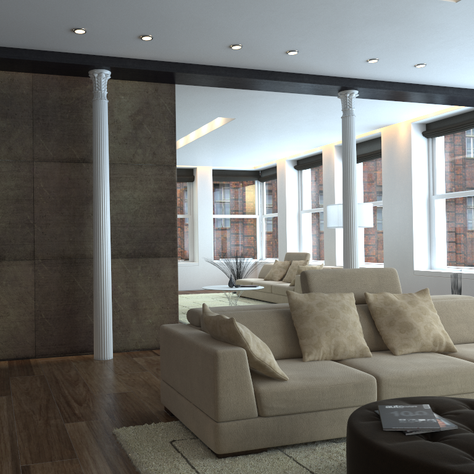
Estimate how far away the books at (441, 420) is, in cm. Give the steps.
Opposite edges: (375, 411), (457, 428)
True span: about 36.4 cm
Span in pixels = sqrt((457 - 375)^2 + (428 - 411)^2) = 84 px
Focal length: about 550 px
Distance from the camera = focal length * true span / span in pixels = 550 * 36.4 / 84 = 238.3 cm
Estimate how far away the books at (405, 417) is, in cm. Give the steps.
Opposite edges: (380, 417), (435, 417)
True span: about 24.0 cm
Span in pixels = 435 - 380 = 55 px
Distance from the camera = focal length * true span / span in pixels = 550 * 24.0 / 55 = 240.0 cm
